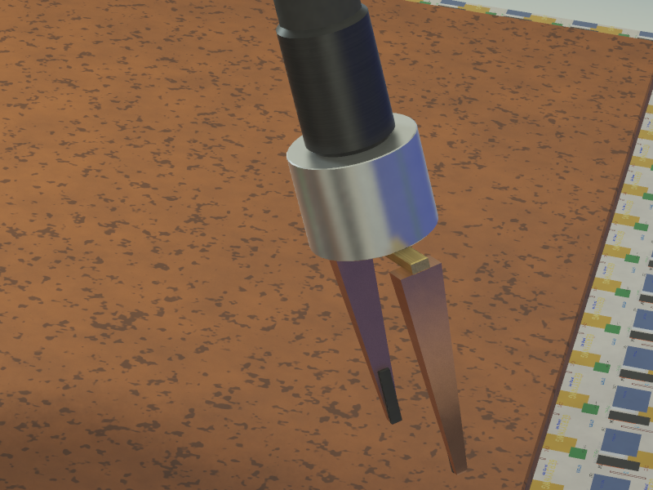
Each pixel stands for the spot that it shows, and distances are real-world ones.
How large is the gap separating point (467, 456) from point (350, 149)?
673 mm

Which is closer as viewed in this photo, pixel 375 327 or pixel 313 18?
pixel 313 18

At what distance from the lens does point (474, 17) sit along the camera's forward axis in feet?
8.891

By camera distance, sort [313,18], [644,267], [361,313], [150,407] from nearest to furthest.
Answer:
[313,18]
[361,313]
[150,407]
[644,267]

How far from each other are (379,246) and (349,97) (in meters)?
0.073

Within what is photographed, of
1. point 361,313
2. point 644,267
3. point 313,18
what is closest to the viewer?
point 313,18

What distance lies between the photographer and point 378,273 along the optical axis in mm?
2080

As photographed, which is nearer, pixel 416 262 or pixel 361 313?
pixel 416 262

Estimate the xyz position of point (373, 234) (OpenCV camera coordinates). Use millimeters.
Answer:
(22, -5, 1178)

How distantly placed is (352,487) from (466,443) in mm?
117

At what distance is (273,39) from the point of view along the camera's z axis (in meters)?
2.583

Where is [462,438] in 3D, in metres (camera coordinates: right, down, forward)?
(0.067, 0.095, 1.219)

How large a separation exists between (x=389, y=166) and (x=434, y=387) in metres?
0.113

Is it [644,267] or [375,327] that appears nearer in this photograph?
[375,327]

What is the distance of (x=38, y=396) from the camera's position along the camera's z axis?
1.827 meters

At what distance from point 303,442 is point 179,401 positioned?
103 mm

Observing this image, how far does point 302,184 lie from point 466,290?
89.7 cm

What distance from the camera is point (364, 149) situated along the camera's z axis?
1.173m

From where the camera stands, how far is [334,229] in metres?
1.181

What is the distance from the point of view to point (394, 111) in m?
2.427

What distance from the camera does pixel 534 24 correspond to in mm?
2709

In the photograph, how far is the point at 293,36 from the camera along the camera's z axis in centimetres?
115.3

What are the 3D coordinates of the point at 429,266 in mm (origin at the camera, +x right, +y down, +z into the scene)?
(49, 10, 1173)
